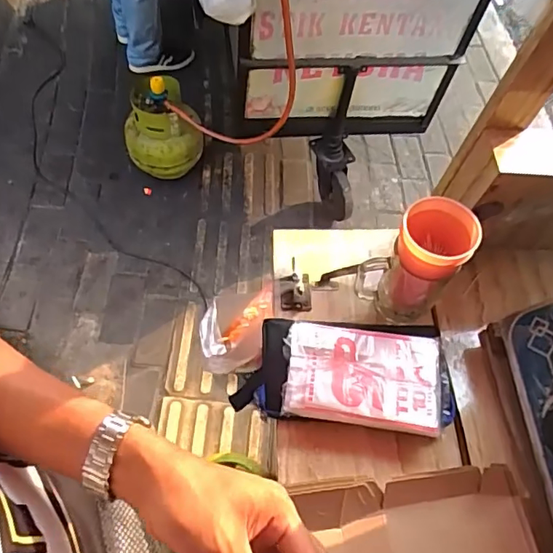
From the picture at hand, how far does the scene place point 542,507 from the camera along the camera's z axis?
543mm

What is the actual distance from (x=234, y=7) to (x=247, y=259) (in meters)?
0.766

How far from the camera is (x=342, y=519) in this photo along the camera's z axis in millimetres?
515

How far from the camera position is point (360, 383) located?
553 millimetres

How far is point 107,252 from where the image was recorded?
1554mm

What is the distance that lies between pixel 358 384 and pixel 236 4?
846 mm

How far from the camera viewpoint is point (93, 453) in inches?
13.66

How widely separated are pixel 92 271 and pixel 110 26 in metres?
0.996

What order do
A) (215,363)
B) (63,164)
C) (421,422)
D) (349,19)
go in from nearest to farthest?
(421,422) → (215,363) → (349,19) → (63,164)

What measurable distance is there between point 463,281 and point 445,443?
20.4 cm

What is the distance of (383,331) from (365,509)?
7.37 inches

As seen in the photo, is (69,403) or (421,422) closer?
(69,403)

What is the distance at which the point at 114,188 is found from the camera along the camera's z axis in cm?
165.8

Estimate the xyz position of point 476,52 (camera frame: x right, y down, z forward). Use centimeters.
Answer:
(81.6, -91.9, 206.0)

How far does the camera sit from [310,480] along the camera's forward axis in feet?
1.749

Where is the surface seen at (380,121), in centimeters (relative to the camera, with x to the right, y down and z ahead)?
(29.5, -44.2, 143.0)

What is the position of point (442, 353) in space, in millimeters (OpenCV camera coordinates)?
(185, 85, 584)

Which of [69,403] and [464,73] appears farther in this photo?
[464,73]

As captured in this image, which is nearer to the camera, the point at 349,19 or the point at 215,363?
the point at 215,363

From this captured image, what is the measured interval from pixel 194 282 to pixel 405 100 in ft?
2.584

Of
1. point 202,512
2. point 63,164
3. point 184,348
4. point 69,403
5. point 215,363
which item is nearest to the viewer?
point 202,512

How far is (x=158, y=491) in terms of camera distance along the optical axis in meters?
0.331

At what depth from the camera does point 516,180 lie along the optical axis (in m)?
0.522
